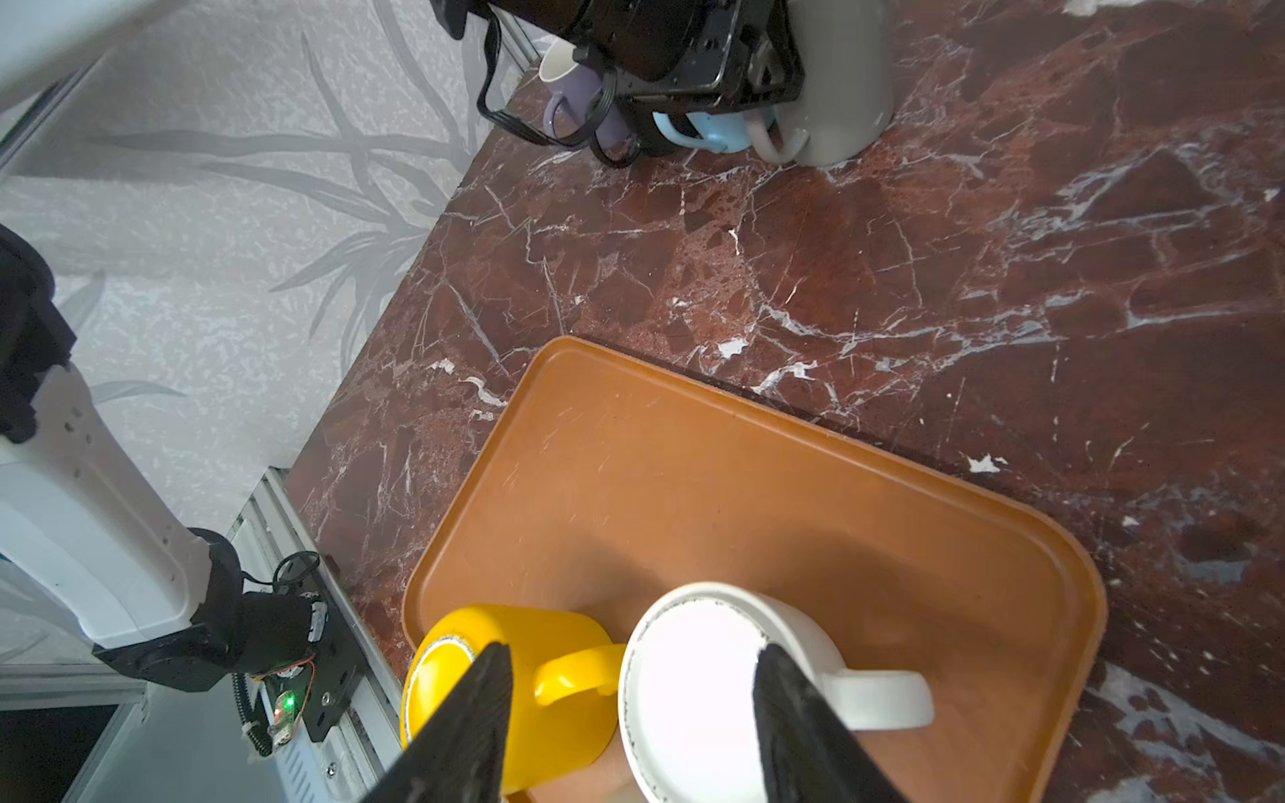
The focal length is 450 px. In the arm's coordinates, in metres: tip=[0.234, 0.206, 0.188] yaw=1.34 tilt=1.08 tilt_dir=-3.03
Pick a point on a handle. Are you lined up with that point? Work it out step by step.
Handle: pixel (877, 700)
Where the gripper would land if it went straight down: (807, 668)
Offset right in the picture ≈ 0.035 m
Offset up in the picture ≈ -0.010 m
Picture right, in the arm's axes = (cos(yaw), sin(yaw)) = (cos(1.34), sin(1.34)) = (0.229, 0.973)
Picture up, in the arm's axes = (-sin(yaw), cos(yaw)) = (-0.973, 0.229)
Move = offset right · picture right + offset up · picture up = 0.035 · (0.229, 0.973) + (-0.010) · (-0.973, 0.229) = (0.018, 0.032) m
Target = tip + move = (0.234, 0.206) + (0.018, 0.032) = (0.252, 0.238) m
Length of the move = √(0.018² + 0.032²) = 0.037 m
Lined up (within 0.02 m)? 0.037 ≥ 0.02, so no
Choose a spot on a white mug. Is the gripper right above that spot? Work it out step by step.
White mug: pixel (689, 734)
Where the gripper would land if it went straight down: (807, 668)
Offset right in the picture ≈ -0.029 m
Offset up in the picture ≈ -0.020 m
Picture right, in the arm's axes = (cos(yaw), sin(yaw)) = (cos(1.34), sin(1.34)) = (0.229, 0.973)
Picture up, in the arm's axes = (-sin(yaw), cos(yaw)) = (-0.973, 0.229)
Move = offset right · picture right + offset up · picture up = -0.029 · (0.229, 0.973) + (-0.020) · (-0.973, 0.229) = (0.013, -0.033) m
Target = tip + move = (0.234, 0.206) + (0.013, -0.033) = (0.247, 0.173) m
Length of the move = √(0.013² + (-0.033)²) = 0.035 m
Lined up (within 0.02 m)? 0.035 ≥ 0.02, so no
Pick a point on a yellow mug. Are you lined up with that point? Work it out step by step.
Yellow mug: pixel (569, 659)
Where the gripper would land if it went straight down: (807, 668)
Offset right in the picture ≈ -0.089 m
Offset up in the picture ≈ 0.004 m
Picture right, in the arm's axes = (cos(yaw), sin(yaw)) = (cos(1.34), sin(1.34)) = (0.229, 0.973)
Picture up, in the arm's axes = (-sin(yaw), cos(yaw)) = (-0.973, 0.229)
Move = offset right · picture right + offset up · picture up = -0.089 · (0.229, 0.973) + 0.004 · (-0.973, 0.229) = (-0.024, -0.086) m
Target = tip + move = (0.234, 0.206) + (-0.024, -0.086) = (0.210, 0.120) m
Length of the move = √((-0.024)² + (-0.086)²) = 0.089 m
Lined up (within 0.02 m)? 0.089 ≥ 0.02, so no
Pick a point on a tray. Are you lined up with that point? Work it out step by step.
Tray: pixel (640, 483)
Where the gripper would land if it went straight down: (807, 668)
Offset right in the picture ≈ -0.091 m
Offset up in the picture ≈ 0.108 m
Picture right, in the arm's axes = (cos(yaw), sin(yaw)) = (cos(1.34), sin(1.34)) = (0.229, 0.973)
Picture up, in the arm's axes = (-sin(yaw), cos(yaw)) = (-0.973, 0.229)
Move = offset right · picture right + offset up · picture up = -0.091 · (0.229, 0.973) + 0.108 · (-0.973, 0.229) = (-0.126, -0.064) m
Target = tip + move = (0.234, 0.206) + (-0.126, -0.064) = (0.108, 0.142) m
Length of the move = √((-0.126)² + (-0.064)²) = 0.141 m
Lined up (within 0.02 m)? 0.141 ≥ 0.02, so no
